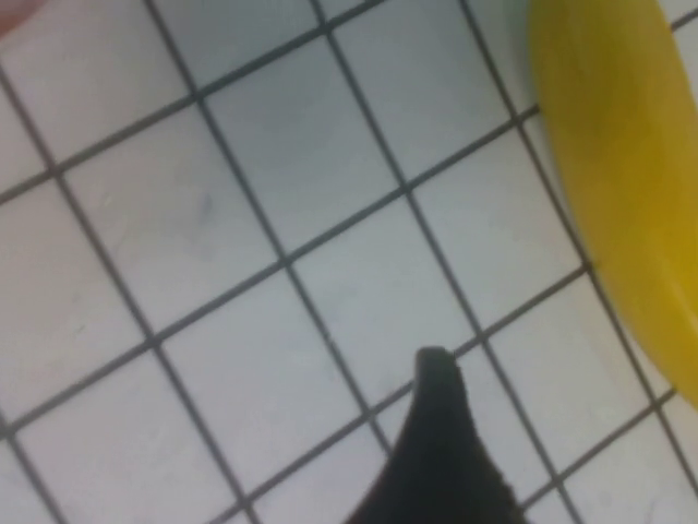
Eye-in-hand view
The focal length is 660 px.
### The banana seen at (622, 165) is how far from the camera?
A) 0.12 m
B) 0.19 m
B

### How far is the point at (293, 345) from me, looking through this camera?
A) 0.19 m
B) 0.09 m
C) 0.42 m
A

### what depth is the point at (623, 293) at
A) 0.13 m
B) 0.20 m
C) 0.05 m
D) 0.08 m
B

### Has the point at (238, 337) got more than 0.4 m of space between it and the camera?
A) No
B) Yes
A

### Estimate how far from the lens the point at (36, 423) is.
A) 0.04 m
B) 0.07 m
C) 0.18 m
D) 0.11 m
C

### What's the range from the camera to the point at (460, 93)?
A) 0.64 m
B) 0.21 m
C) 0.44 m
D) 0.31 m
B

